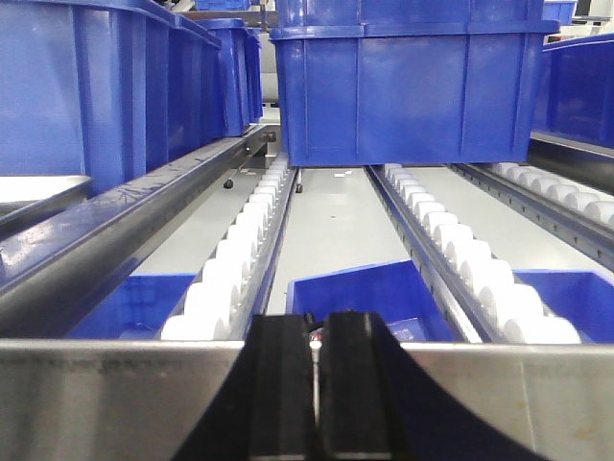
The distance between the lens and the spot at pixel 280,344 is 3.8 inches.
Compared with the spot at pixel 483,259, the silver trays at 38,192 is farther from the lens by 2.5 inches.
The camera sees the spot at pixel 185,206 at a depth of 18.0 inches.
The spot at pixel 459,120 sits 24.9 inches from the camera.
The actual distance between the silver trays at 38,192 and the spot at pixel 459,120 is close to 19.6 inches.
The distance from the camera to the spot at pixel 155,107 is 19.4 inches.
